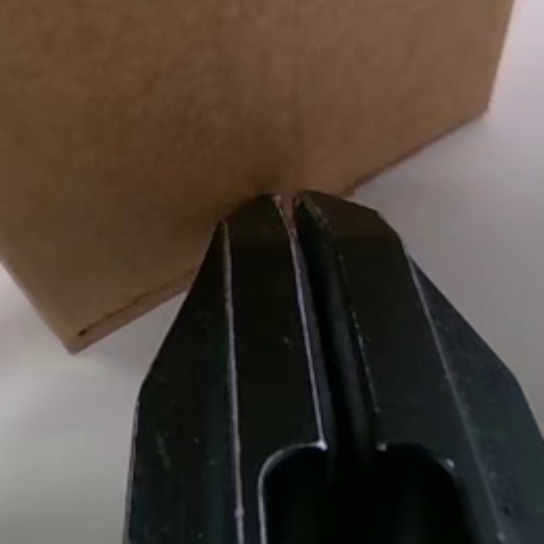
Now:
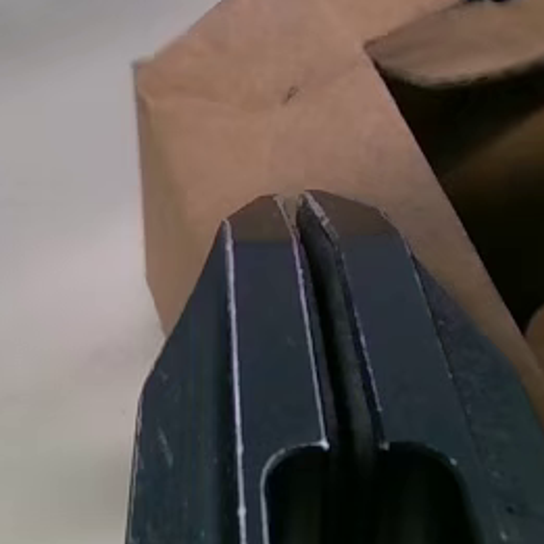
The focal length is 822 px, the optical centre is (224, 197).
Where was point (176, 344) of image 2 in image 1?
on the gripper
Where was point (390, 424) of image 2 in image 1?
on the gripper
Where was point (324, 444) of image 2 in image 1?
on the gripper
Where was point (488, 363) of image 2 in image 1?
on the gripper
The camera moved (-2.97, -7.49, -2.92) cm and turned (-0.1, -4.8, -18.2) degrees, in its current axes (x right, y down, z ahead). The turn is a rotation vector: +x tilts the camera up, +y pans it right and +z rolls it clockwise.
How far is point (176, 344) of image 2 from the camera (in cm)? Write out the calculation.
In image 1: it moves with the camera, so can't triangulate
Estimated depth ≈ 7.0 cm
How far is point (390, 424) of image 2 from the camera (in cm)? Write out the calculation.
In image 1: it moves with the camera, so can't triangulate
Estimated depth ≈ 6.1 cm
